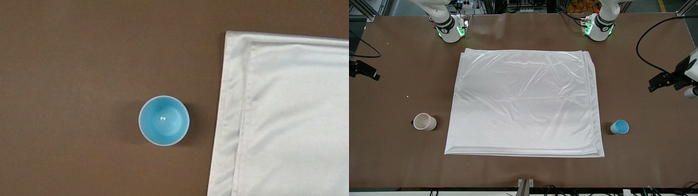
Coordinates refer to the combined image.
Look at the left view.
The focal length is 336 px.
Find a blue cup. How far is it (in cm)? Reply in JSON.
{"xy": [163, 121], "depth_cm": 59.2}
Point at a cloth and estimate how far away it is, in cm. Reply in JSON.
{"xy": [345, 179], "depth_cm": 58.6}
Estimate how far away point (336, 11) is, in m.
0.570
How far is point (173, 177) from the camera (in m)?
0.599
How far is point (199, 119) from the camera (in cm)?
59.1
